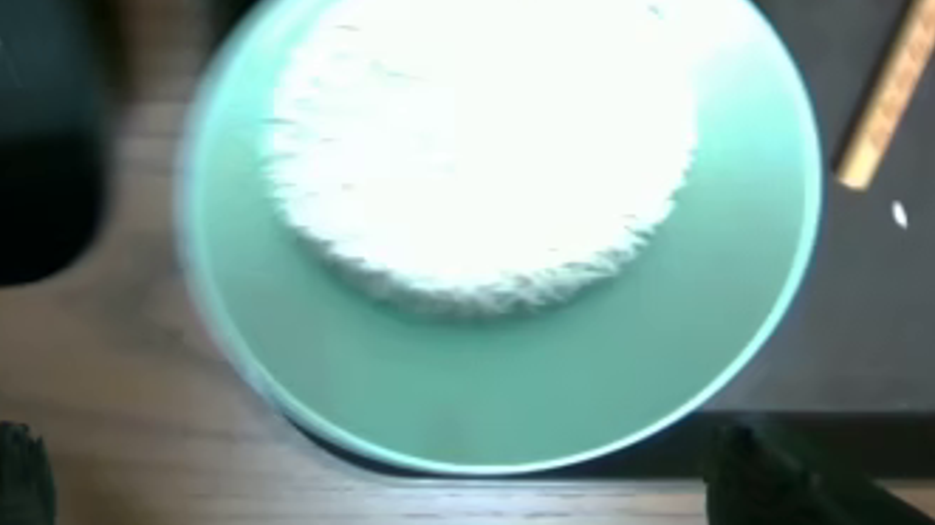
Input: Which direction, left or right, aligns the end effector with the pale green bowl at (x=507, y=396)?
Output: Right
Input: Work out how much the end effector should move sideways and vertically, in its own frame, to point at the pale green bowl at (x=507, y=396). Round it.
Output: Right 0.03 m, then down 0.07 m
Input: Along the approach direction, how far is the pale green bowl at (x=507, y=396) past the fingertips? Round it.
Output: 0.09 m
